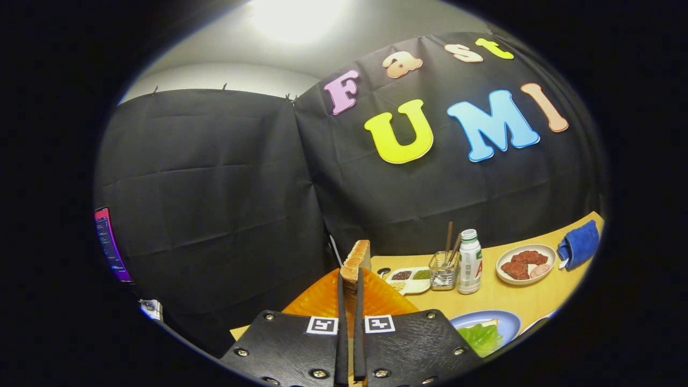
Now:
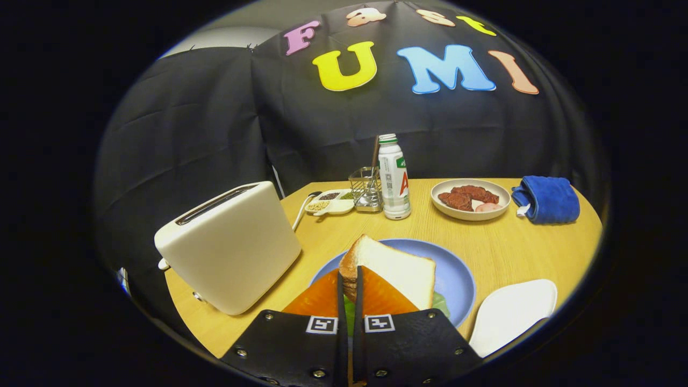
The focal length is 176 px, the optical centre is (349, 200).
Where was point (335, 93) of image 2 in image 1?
[395, 166]
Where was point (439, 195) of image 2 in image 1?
[502, 267]
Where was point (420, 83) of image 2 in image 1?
[475, 149]
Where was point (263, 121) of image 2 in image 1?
[319, 190]
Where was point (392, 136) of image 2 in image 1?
[473, 234]
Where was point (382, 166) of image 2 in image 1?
[464, 259]
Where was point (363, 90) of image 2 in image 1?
[422, 162]
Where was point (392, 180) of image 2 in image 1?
[470, 269]
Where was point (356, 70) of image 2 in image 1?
[412, 138]
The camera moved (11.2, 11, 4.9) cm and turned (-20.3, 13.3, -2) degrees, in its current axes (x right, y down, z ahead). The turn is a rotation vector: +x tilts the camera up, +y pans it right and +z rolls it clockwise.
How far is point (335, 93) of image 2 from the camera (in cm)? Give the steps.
In image 1: (395, 166)
Lens distortion: too large to triangulate
Depth ≈ 65.8 cm
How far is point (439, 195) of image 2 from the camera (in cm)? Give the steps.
In image 1: (502, 267)
Lens distortion: too large to triangulate
Depth ≈ 42.0 cm
